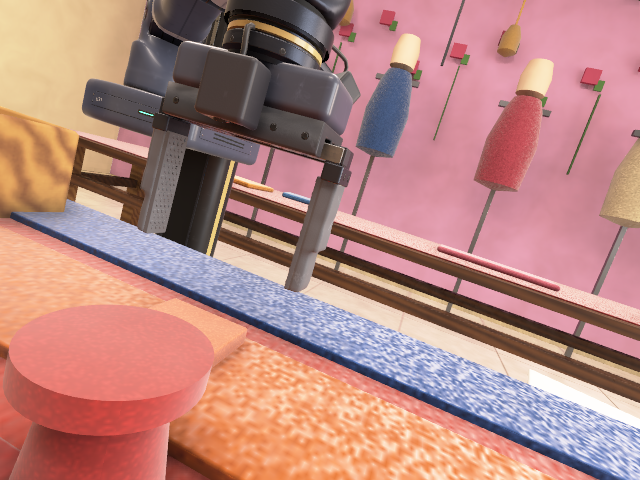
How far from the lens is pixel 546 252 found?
3854mm

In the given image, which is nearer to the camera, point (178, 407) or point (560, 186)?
point (178, 407)

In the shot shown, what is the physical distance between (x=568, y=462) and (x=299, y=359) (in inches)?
8.62

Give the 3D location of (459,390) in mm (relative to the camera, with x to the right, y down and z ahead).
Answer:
(125, 135, 329)

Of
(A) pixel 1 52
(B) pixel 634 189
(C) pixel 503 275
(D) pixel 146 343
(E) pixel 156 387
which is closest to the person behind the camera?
(E) pixel 156 387

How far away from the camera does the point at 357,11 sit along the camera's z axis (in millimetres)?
4258

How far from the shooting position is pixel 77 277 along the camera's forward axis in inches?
12.52

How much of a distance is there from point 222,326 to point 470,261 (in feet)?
5.439

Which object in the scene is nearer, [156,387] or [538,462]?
[156,387]

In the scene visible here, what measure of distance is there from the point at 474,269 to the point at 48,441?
5.195 ft

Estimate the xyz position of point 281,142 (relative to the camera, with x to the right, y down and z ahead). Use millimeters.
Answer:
(-23, -58, 217)

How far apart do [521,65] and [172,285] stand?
4507 millimetres

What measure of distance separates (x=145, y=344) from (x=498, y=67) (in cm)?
460.4

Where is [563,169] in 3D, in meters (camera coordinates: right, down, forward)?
(2.496, -0.723, 3.762)

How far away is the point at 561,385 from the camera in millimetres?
474

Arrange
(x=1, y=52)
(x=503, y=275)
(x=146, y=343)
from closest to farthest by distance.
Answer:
(x=146, y=343) < (x=503, y=275) < (x=1, y=52)

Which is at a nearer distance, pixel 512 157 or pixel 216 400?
pixel 216 400

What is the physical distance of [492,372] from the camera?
39.7 cm

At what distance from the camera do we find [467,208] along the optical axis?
4.049m

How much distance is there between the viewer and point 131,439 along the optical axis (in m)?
0.130

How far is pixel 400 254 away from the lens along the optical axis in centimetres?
156.0

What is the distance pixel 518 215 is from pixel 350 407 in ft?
13.876

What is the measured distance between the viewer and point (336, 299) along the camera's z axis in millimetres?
3104
